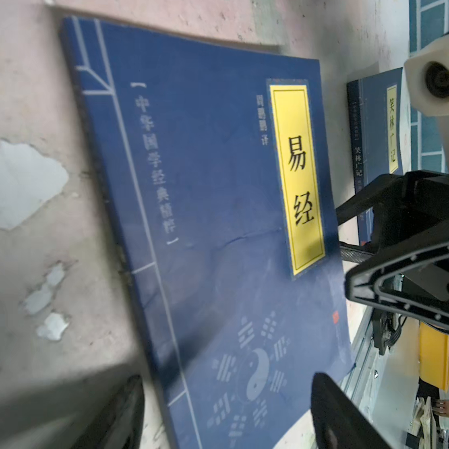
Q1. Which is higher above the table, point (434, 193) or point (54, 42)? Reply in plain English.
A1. The one that's higher is point (434, 193).

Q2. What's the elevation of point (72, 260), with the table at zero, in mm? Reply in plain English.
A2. Relative to the table, the height of point (72, 260) is 0 millimetres.

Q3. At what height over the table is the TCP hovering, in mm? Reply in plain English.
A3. The fingertips are 26 millimetres off the table.

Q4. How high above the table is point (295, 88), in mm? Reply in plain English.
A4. Point (295, 88) is 19 millimetres above the table.

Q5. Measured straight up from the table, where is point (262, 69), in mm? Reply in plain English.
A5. Point (262, 69) is 15 millimetres above the table.

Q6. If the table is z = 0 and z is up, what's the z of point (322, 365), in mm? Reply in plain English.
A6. Measured up from the table, point (322, 365) is at 24 millimetres.

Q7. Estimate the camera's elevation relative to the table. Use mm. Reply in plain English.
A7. The lens's height over the table is 86 millimetres.

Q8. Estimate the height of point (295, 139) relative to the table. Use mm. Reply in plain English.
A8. Measured up from the table, point (295, 139) is at 19 millimetres.

